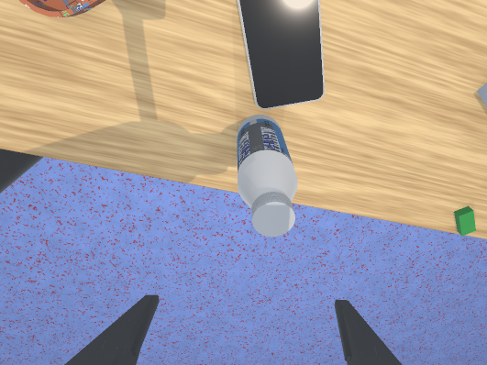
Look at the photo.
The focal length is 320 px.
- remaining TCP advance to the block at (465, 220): 25.3 cm
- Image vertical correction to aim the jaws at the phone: up
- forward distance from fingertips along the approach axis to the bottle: 10.7 cm
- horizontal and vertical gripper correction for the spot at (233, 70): left: 2.9 cm, up: 6.5 cm
